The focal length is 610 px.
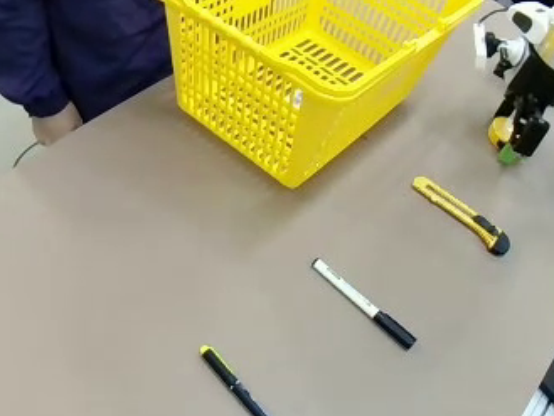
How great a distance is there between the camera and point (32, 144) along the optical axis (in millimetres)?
1846

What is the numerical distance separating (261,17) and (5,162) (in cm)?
128.6

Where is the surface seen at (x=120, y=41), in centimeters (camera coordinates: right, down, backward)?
(-20.9, -22.7, -78.5)

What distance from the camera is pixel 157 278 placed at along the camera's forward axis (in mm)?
602

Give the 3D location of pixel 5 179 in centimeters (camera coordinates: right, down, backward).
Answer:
(-30.4, -3.7, -64.1)

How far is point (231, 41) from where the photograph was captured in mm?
570

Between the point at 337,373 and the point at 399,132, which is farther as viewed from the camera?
the point at 399,132

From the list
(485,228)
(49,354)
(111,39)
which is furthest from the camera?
(111,39)

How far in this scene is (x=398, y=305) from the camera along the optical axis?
0.64m

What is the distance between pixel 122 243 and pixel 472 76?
626 millimetres

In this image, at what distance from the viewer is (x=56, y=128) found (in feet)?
2.90

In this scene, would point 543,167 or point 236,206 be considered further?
point 543,167

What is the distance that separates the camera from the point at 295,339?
589 millimetres

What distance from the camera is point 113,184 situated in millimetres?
663

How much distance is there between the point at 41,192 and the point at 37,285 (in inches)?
4.64

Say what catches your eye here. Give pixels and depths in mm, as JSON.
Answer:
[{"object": "basket", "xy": [314, 24], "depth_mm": 895}]

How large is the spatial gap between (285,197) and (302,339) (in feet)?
0.58

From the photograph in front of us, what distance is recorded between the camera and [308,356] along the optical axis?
582 mm
